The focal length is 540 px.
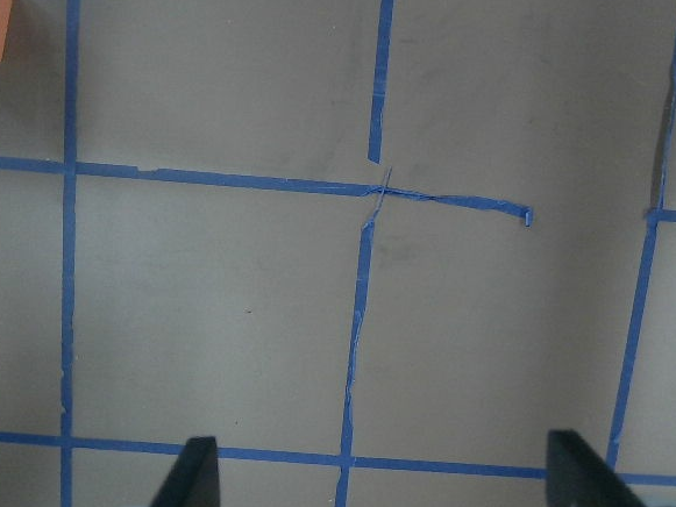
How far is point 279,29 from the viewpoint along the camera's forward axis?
422 millimetres

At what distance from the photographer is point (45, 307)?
454mm

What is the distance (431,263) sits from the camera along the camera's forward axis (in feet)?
1.49

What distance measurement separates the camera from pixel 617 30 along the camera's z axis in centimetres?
42.6

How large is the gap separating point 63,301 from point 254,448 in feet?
0.68

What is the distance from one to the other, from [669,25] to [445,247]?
249 mm

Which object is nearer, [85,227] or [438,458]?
[85,227]

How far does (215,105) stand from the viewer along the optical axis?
0.43 meters

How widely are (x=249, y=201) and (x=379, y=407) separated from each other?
21.0 cm

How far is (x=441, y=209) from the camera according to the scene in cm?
44.6

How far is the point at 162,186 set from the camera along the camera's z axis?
17.32 inches

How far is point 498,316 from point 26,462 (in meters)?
0.43

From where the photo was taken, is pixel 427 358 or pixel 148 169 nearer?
pixel 148 169

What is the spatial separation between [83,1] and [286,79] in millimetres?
168

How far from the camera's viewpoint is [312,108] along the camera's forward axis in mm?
432

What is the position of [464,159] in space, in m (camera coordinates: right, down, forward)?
(0.103, -0.076, 0.440)

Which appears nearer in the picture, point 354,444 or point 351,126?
point 351,126

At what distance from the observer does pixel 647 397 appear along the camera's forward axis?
1.555ft

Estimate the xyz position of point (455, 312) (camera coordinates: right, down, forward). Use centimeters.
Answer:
(10.0, 5.0, 46.0)

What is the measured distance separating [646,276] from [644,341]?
57 millimetres

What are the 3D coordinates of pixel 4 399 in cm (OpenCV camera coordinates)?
(-28.9, 12.6, 46.6)
